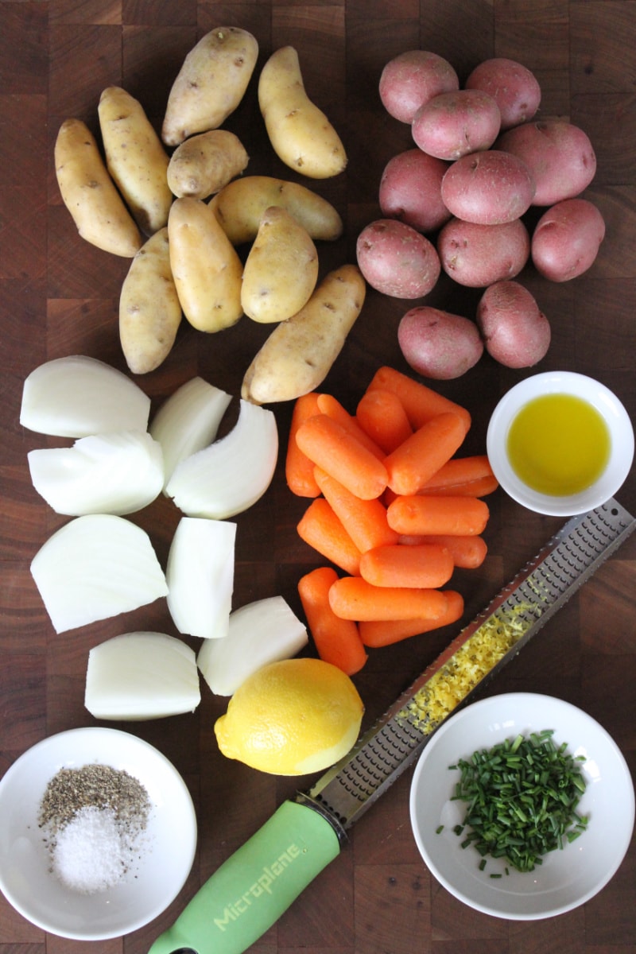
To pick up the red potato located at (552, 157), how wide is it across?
Just about 45 millimetres.
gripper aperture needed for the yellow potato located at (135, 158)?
Something like 31 millimetres.
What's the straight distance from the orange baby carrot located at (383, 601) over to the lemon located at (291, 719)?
Close to 78 millimetres.
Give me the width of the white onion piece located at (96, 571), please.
Roughly 53 millimetres.
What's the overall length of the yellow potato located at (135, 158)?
77 millimetres, roughly.
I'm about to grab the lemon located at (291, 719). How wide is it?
55 millimetres, roughly.
